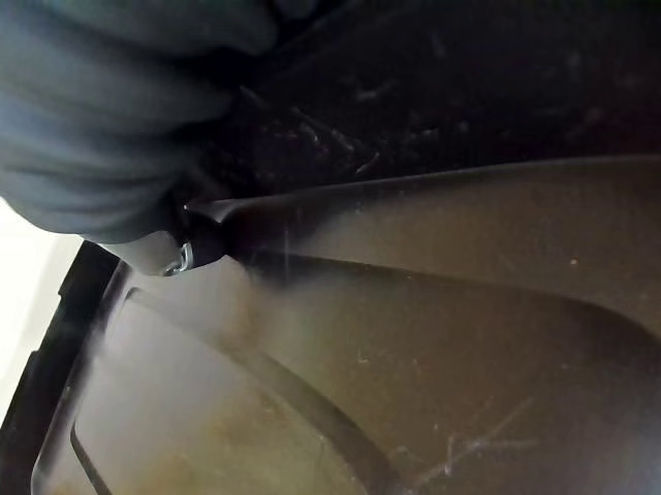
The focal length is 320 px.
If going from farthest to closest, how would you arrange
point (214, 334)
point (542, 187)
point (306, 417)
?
point (214, 334) > point (306, 417) > point (542, 187)

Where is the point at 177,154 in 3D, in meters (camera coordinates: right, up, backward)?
(-0.030, 0.024, -0.071)

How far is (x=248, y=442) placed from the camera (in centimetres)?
9.4

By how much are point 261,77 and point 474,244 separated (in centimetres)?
5.9

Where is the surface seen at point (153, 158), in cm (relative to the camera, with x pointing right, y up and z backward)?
(-3.3, 2.2, -6.8)

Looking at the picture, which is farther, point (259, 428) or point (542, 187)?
point (259, 428)

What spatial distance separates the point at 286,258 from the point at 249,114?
0.132ft

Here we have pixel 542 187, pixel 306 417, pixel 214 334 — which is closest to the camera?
pixel 542 187

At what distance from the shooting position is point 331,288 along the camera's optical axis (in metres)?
0.086

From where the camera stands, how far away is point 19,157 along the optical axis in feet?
0.198

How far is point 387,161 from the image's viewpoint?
0.260ft

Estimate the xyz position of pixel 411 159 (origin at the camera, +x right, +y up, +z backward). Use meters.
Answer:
(0.023, 0.024, -0.076)

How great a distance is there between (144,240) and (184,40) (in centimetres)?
5.4

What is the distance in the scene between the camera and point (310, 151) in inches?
3.37

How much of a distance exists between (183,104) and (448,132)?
0.053m

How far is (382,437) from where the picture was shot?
69 mm

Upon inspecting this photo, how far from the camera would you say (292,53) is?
6.9 centimetres

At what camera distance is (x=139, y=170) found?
0.224ft

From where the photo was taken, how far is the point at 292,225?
9.9cm

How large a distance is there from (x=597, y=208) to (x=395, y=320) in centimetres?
4.1

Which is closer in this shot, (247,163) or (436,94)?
(436,94)

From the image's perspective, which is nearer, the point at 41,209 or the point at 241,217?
the point at 41,209

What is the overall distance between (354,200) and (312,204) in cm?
1.4
